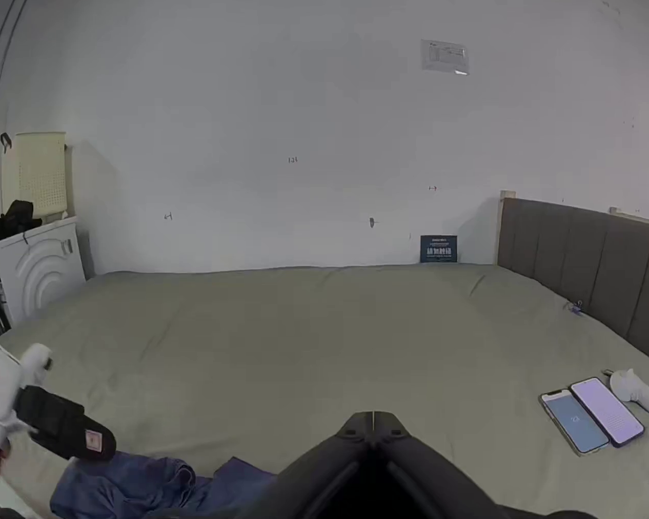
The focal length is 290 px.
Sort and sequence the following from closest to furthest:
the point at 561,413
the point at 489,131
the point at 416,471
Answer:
the point at 416,471 < the point at 561,413 < the point at 489,131

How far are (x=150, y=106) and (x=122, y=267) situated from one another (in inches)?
32.87

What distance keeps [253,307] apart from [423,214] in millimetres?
828

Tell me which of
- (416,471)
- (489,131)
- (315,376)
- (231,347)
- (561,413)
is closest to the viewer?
(416,471)

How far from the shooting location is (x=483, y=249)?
1241 mm

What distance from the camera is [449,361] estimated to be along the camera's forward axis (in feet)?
1.658

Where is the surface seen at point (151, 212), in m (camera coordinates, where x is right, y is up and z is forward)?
(-0.868, 0.246, 1.307)

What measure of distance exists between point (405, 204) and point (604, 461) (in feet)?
3.780

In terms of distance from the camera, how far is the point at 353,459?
0.071 meters

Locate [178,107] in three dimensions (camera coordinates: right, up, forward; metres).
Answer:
(-0.714, 0.720, 1.179)

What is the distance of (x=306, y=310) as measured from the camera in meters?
0.805

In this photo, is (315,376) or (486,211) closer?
(315,376)

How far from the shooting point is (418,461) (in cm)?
6.4

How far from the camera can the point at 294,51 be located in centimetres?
109.7

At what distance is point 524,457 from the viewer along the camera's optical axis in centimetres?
26.4

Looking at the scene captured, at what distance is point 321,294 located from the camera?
922 mm

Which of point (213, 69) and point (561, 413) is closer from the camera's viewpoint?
point (561, 413)

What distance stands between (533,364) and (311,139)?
113.8 cm

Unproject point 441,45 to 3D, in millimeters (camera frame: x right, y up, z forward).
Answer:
(476, 1000, 1037)

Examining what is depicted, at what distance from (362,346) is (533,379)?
13.98 inches

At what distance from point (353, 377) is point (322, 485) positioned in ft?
1.524

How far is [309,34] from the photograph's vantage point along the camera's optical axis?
1071 mm

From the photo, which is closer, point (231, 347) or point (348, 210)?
point (231, 347)
